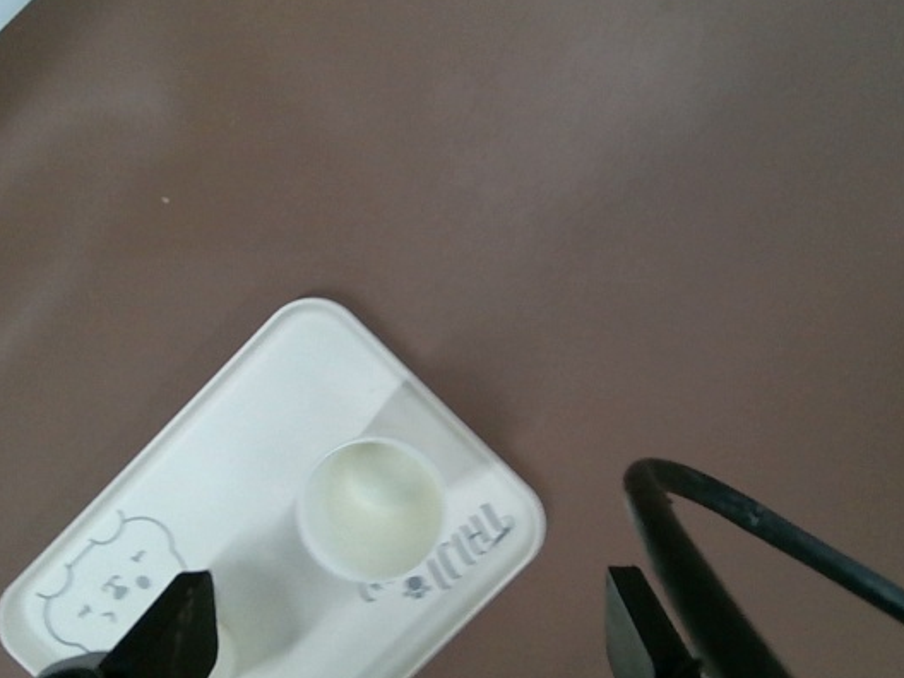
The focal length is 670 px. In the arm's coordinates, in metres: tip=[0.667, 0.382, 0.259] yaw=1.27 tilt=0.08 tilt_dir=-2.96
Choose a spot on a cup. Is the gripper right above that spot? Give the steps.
Cup: pixel (370, 504)
Where the gripper would land: (446, 412)
Error right in the picture ≈ -0.048 m
Error up in the picture ≈ -0.057 m
Picture right, in the arm's axes = (cos(yaw), sin(yaw)) = (cos(1.27), sin(1.27)) = (0.296, 0.955)
Picture up, in the arm's axes = (-sin(yaw), cos(yaw)) = (-0.955, 0.296)
Move = error right × picture right + error up × picture up = -0.048 × (0.296, 0.955) + (-0.057) × (-0.955, 0.296) = (0.040, -0.063) m
Goal = tip + move = (0.667, 0.382) + (0.040, -0.063) = (0.707, 0.319) m
Distance to move = √(0.040² + (-0.063)²) = 0.075 m
Lined up (within 0.02 m)? 0.075 ≥ 0.02, so no
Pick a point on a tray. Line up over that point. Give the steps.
Tray: pixel (317, 646)
Where the gripper would land: (446, 412)
Error right in the picture ≈ -0.087 m
Error up in the picture ≈ -0.156 m
Picture right, in the arm's axes = (cos(yaw), sin(yaw)) = (cos(1.27), sin(1.27)) = (0.296, 0.955)
Picture up, in the arm's axes = (-sin(yaw), cos(yaw)) = (-0.955, 0.296)
Move = error right × picture right + error up × picture up = -0.087 × (0.296, 0.955) + (-0.156) × (-0.955, 0.296) = (0.123, -0.129) m
Goal = tip + move = (0.667, 0.382) + (0.123, -0.129) = (0.790, 0.253) m
Distance to move = √(0.123² + (-0.129)²) = 0.178 m
Lined up to begin with (within 0.02 m)? 0.178 ≥ 0.02, so no
